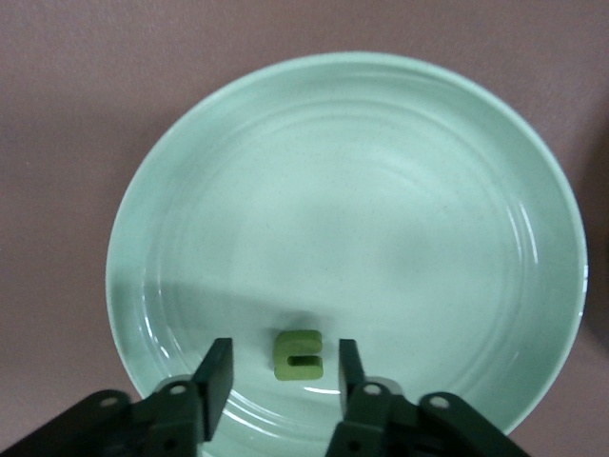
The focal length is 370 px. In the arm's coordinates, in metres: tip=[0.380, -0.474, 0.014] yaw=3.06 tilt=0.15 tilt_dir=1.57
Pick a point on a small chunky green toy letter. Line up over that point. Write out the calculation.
Small chunky green toy letter: pixel (297, 355)
Going straight down, the gripper lands at: (285, 358)
Error right in the image ≈ 0.006 m
Error up in the image ≈ 0.001 m
Image right, in the arm's axes = (cos(yaw), sin(yaw)) = (cos(3.06), sin(3.06)) = (-0.997, 0.082)
Image up, in the arm's axes = (-sin(yaw), cos(yaw)) = (-0.082, -0.997)
Move = error right × image right + error up × image up = 0.006 × (-0.997, 0.082) + 0.001 × (-0.082, -0.997) = (-0.006, -0.001) m
Goal = tip + move = (0.380, -0.474) + (-0.006, -0.001) = (0.374, -0.475) m
Length of the move = √((-0.006)² + (-0.001)²) = 0.006 m
Lined up to begin with (within 0.02 m)? 0.006 < 0.02, so yes
